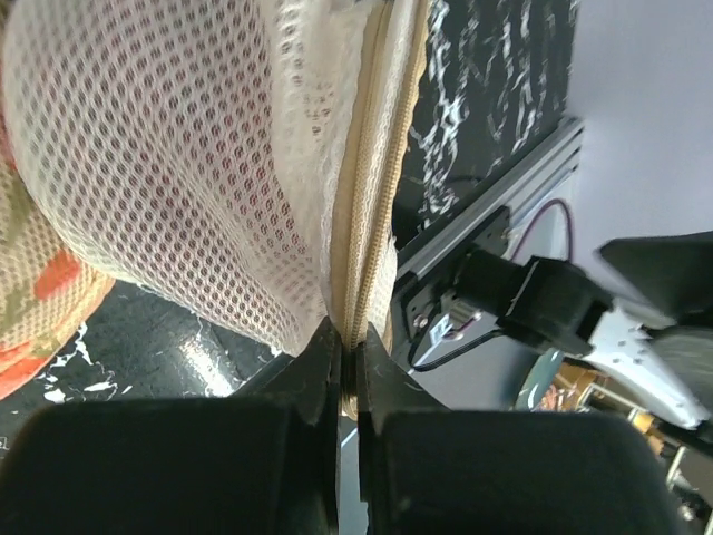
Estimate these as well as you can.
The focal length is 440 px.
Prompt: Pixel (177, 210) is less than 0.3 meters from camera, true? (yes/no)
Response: yes

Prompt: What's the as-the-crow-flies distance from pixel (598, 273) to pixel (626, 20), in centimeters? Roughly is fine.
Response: 41 centimeters

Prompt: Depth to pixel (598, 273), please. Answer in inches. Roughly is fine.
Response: 30 inches

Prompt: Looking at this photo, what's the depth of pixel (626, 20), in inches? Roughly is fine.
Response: 20 inches

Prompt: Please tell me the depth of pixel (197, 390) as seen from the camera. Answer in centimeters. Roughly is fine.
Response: 29 centimeters

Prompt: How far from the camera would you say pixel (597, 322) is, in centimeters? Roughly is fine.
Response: 40 centimeters

